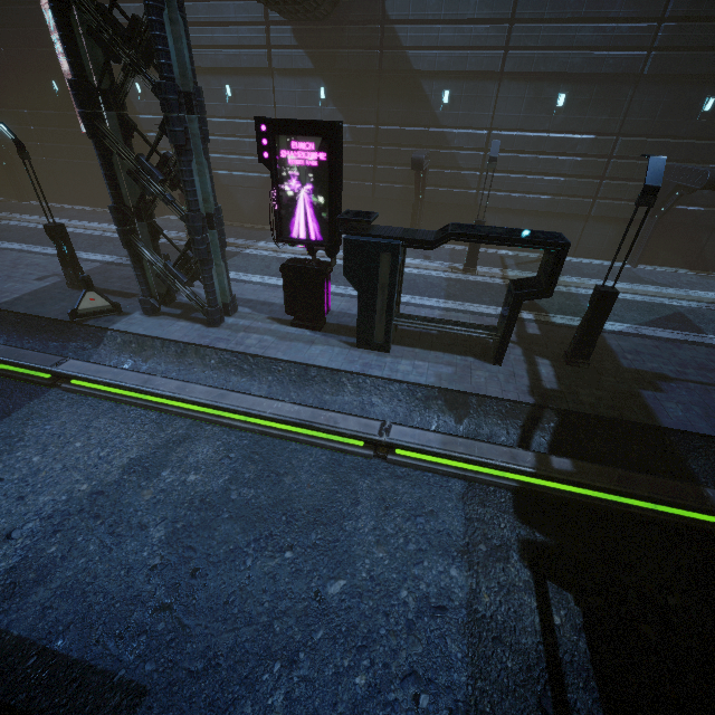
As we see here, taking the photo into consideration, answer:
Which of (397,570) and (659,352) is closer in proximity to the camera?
(397,570)

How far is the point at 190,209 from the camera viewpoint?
10.2 meters

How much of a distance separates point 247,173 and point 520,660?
2549 centimetres

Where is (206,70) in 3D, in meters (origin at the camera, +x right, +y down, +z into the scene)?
(-8.61, -16.31, 20.34)

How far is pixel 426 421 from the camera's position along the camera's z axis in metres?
9.88

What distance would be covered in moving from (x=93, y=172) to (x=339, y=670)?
32273 millimetres

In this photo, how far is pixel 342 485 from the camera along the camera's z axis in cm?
841

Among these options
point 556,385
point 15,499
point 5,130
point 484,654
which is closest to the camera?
point 484,654

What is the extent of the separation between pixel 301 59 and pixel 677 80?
17.8 meters

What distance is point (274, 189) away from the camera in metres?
10.2

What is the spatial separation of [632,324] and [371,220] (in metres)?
11.2

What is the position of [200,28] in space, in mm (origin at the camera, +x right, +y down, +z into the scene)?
(-8418, -17644, 19172)

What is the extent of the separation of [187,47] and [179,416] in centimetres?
952

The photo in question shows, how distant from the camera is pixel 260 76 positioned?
1983 cm

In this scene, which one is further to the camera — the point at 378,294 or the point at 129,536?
the point at 378,294

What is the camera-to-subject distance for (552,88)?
1714 centimetres

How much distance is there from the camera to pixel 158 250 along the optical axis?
41.0 feet

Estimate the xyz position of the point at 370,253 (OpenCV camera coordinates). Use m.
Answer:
(0.35, -2.85, 9.74)

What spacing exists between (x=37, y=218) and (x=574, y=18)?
1264 inches

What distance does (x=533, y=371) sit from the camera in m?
10.7

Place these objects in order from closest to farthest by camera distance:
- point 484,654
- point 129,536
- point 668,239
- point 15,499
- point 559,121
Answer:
point 484,654 → point 129,536 → point 15,499 → point 559,121 → point 668,239

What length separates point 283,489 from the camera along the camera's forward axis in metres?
8.24

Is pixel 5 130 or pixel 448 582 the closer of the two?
pixel 448 582
